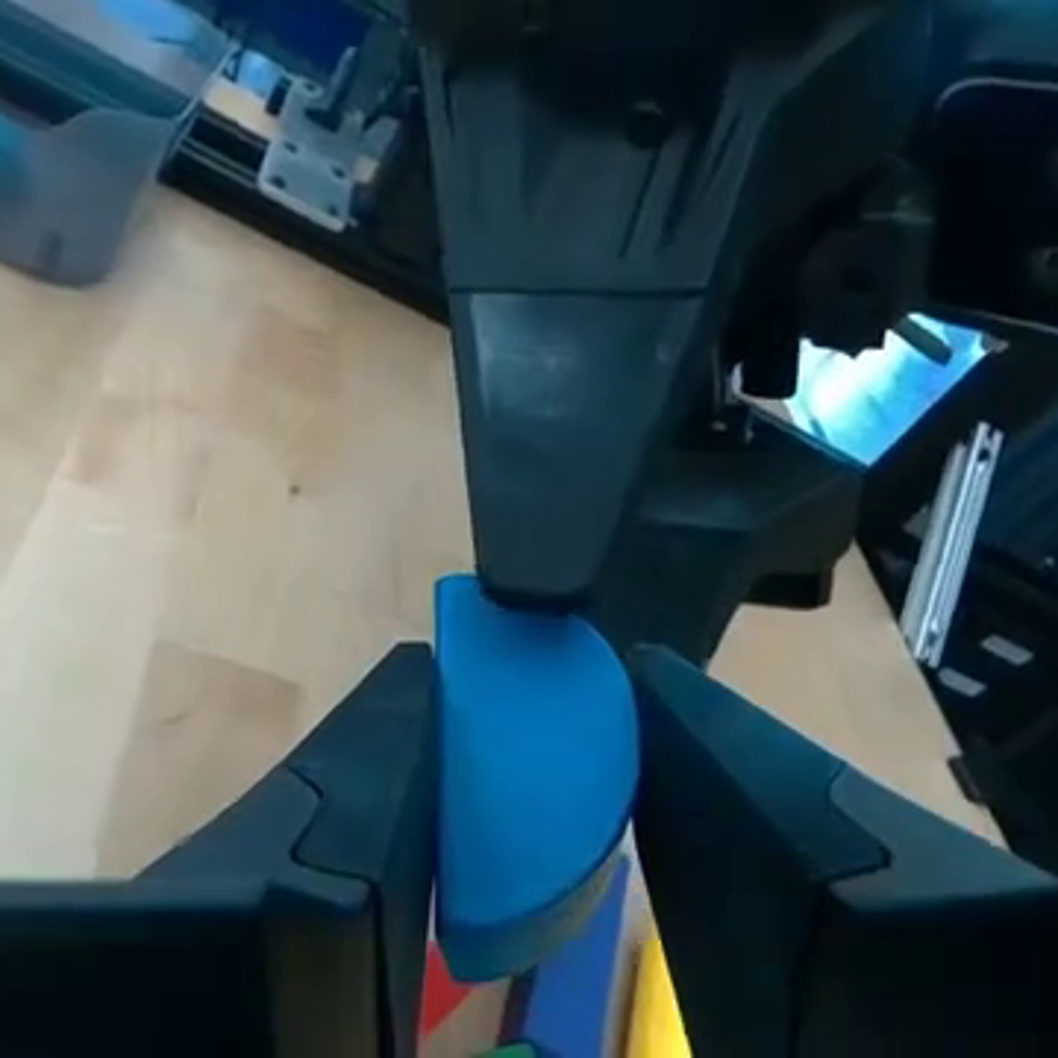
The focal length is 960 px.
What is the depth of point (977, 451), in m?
0.585
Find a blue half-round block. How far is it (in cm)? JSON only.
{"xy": [539, 753], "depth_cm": 9.2}
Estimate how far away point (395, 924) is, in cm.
7.0
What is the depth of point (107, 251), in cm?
37.8
